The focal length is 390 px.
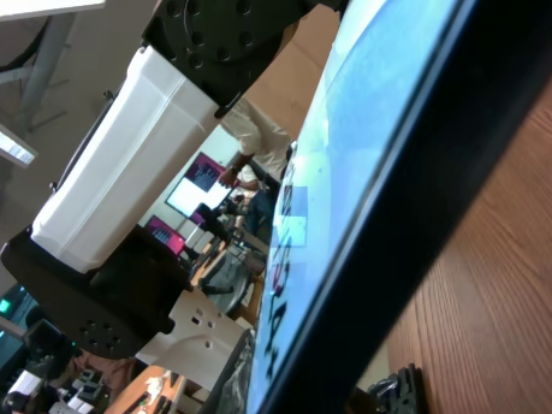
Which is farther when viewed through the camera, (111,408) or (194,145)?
(111,408)

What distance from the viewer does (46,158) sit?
4200 millimetres

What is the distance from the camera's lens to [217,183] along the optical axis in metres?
3.023

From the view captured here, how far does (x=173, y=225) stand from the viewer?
316.7cm

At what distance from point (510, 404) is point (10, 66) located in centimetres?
426.6

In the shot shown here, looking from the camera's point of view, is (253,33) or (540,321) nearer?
(253,33)

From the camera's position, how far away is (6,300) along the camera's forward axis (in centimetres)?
456.0

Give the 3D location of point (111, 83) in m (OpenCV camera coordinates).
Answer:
(-1.660, -1.245, 3.960)

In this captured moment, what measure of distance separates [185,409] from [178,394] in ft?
0.391

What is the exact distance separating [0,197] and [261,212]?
290.1cm

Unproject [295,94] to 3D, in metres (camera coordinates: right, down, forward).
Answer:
(0.042, -0.240, 0.828)

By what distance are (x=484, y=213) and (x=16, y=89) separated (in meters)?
4.286

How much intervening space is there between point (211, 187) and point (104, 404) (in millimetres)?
1602

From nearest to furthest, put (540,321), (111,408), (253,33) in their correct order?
(253,33) < (540,321) < (111,408)

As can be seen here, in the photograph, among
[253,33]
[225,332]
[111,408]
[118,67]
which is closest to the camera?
[253,33]

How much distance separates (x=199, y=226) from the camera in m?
2.721

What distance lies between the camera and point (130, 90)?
0.788 ft

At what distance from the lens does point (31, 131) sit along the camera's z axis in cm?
412.4

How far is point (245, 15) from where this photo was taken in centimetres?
19.2

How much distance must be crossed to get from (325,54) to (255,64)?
0.624m

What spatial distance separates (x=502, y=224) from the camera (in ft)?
1.963

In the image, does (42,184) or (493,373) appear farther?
(42,184)

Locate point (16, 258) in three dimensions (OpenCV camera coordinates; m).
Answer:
(-0.202, 0.040, 0.306)
